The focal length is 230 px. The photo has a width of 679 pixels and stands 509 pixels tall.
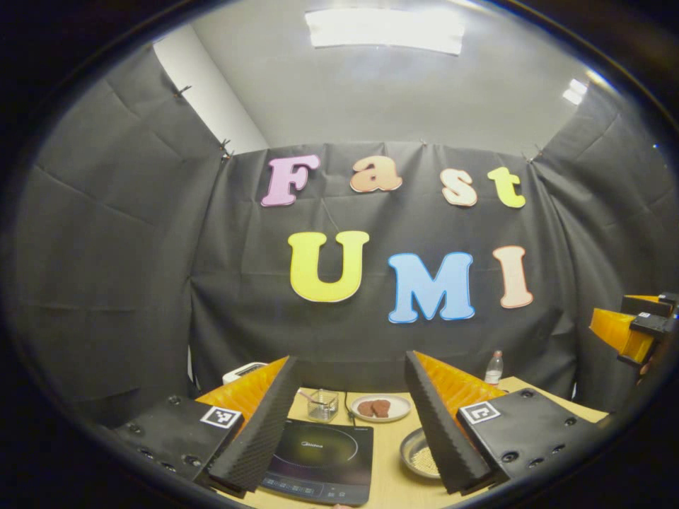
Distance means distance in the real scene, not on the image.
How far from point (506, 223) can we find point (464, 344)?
722 millimetres

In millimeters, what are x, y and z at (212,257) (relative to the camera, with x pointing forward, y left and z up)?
(1016, 642, -16)

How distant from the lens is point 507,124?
168.5 cm

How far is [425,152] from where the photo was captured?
1117 mm

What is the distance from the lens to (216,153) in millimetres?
1187

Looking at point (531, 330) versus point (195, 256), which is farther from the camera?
point (195, 256)

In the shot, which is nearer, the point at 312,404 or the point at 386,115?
the point at 312,404

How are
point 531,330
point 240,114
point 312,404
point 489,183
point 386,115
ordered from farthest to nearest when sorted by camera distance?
point 386,115 > point 240,114 > point 489,183 > point 531,330 > point 312,404

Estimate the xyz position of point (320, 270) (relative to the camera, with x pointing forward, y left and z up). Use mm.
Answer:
(968, 84, -78)

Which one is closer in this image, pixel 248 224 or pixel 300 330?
pixel 300 330

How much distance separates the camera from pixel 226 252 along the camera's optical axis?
102.5 centimetres

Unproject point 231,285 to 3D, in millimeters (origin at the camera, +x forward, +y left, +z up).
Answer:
(971, 509, -162)

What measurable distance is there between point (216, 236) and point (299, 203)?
1.569 ft

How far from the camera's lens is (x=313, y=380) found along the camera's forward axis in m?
0.843

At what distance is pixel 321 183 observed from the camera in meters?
1.119

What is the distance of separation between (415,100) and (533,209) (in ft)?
6.132

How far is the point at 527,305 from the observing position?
773 mm

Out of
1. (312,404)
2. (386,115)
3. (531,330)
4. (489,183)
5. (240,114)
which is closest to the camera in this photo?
(312,404)

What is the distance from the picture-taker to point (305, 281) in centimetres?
95.2

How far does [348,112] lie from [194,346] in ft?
9.332

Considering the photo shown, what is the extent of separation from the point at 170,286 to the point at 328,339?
774mm

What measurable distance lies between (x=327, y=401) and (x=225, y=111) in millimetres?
2659

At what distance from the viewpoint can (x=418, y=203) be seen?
1017 mm
